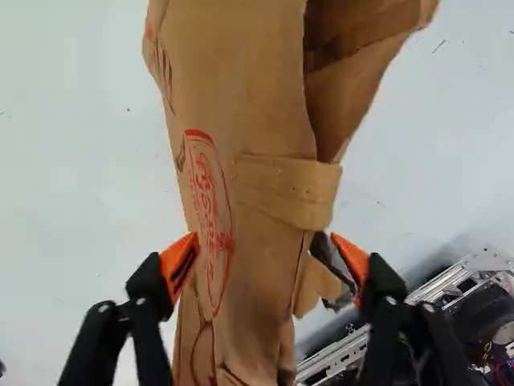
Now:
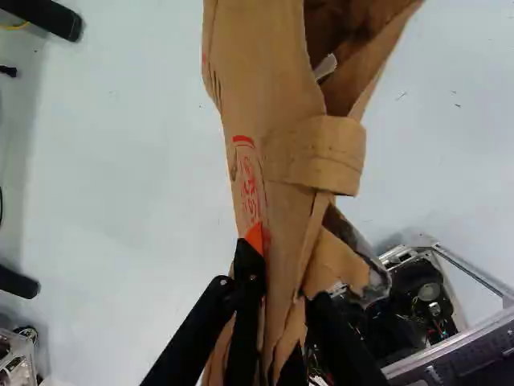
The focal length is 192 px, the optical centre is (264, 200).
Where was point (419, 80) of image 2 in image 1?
[462, 18]
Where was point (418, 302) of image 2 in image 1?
[492, 348]
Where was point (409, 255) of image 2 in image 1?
[474, 282]
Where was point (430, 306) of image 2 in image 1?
[507, 349]
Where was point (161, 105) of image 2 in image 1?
[70, 120]
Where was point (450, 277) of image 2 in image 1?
[512, 289]
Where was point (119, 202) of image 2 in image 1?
[54, 264]
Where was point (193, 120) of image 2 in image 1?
[122, 133]
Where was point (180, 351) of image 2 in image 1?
on the gripper
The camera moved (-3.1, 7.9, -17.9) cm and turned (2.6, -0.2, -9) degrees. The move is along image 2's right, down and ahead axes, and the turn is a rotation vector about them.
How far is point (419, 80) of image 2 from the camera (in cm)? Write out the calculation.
In image 1: (462, 18)
Lens distortion: too large to triangulate
Estimated depth ~ 47.5 cm
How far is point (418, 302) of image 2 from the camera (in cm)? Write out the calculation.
In image 1: (492, 348)
Lens distortion: too large to triangulate
Estimated depth ~ 47.8 cm
